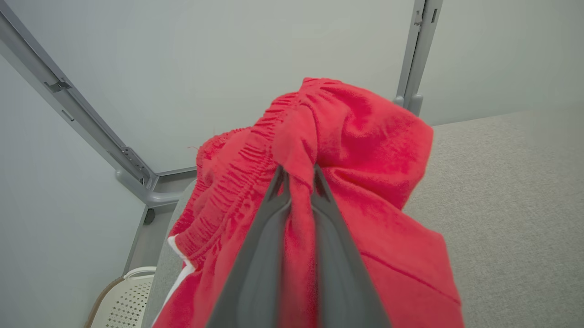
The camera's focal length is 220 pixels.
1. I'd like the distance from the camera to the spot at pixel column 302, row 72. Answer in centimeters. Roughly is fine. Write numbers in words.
Sixty-six centimetres
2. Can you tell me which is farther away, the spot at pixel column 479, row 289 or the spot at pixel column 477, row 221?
The spot at pixel column 477, row 221
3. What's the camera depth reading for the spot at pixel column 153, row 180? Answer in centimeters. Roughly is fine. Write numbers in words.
Eighty-seven centimetres
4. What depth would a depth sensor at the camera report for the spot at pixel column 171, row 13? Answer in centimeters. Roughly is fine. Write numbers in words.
Fifty-two centimetres
